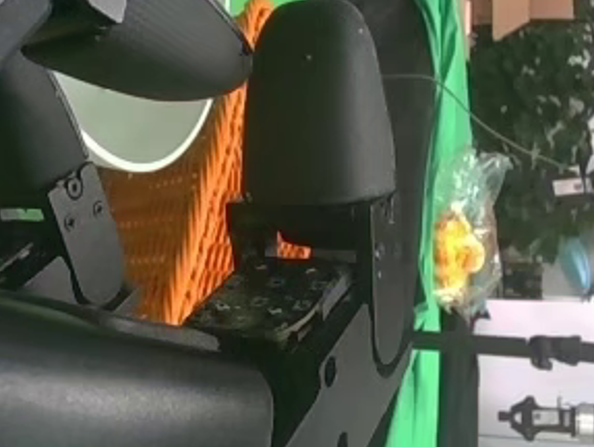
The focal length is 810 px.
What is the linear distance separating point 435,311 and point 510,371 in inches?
24.79

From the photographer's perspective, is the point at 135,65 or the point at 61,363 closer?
the point at 61,363

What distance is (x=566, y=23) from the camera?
179.43 inches

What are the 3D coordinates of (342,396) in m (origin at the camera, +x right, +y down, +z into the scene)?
(0.008, 0.029, 0.135)

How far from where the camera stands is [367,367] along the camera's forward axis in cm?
14.4

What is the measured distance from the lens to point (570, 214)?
1.43m

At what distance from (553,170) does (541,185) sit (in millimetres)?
33

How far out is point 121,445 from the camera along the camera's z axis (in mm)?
85

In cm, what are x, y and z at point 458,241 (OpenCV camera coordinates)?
(24.6, 2.6, 123.6)

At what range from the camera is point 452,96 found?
1.35 meters

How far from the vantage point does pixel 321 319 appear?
14.0cm

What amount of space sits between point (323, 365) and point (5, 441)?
6.5 centimetres

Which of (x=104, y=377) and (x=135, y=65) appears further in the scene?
(x=135, y=65)

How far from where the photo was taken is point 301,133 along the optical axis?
147 millimetres

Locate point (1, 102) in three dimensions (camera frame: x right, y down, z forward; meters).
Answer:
(-0.059, -0.024, 0.159)

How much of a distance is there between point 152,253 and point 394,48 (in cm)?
98.4

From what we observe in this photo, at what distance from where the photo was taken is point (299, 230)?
0.501ft

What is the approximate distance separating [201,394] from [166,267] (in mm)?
295

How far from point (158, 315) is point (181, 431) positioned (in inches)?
11.14

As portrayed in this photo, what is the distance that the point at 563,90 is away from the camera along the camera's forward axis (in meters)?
4.66
